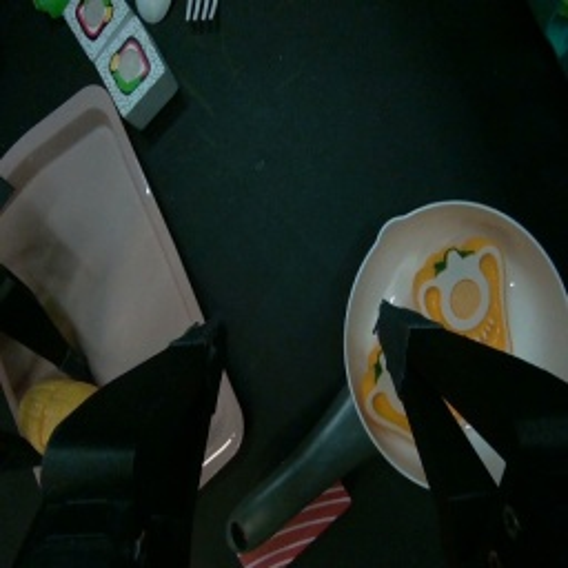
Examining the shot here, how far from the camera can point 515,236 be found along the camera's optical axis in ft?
0.600

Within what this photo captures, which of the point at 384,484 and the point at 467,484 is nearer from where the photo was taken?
the point at 467,484

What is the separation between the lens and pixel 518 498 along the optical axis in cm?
7.2

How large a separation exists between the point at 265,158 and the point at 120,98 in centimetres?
10.1

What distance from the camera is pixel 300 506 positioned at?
19.7 cm

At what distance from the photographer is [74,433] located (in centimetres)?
7.3

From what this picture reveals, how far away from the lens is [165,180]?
249 millimetres

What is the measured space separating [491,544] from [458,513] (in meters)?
0.018

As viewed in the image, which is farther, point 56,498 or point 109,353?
point 109,353

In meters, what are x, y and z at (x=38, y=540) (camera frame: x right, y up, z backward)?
(-0.047, -0.037, -0.066)

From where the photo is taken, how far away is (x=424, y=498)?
0.209 m

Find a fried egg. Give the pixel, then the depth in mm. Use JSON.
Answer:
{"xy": [455, 300], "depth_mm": 191}

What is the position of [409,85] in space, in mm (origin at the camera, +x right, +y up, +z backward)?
(80, 95, -220)

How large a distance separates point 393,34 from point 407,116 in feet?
0.138

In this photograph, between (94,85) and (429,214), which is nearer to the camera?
(429,214)

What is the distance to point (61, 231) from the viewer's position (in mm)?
259

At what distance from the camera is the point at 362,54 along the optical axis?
0.743 feet

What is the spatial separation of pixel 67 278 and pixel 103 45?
127 mm
